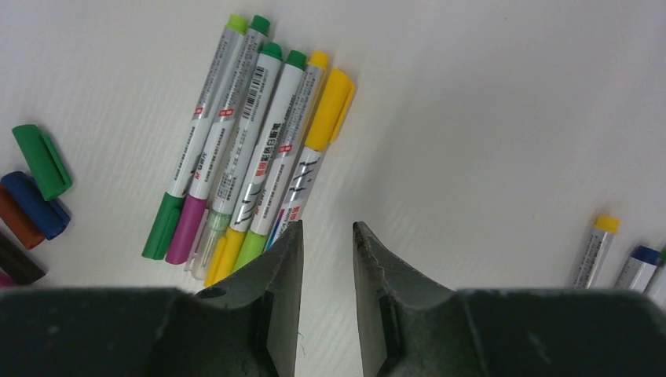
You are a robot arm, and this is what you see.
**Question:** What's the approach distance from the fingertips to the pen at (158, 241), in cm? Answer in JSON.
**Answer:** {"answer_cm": 1.4}

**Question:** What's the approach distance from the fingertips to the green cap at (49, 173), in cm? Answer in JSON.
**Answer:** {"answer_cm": 4.3}

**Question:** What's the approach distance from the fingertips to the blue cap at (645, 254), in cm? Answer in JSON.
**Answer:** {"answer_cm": 0.5}

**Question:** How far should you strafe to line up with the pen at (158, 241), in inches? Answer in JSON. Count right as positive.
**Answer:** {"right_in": -3.7}

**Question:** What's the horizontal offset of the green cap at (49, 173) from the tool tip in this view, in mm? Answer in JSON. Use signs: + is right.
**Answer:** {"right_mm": -154}

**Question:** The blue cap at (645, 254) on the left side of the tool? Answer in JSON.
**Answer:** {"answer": false}

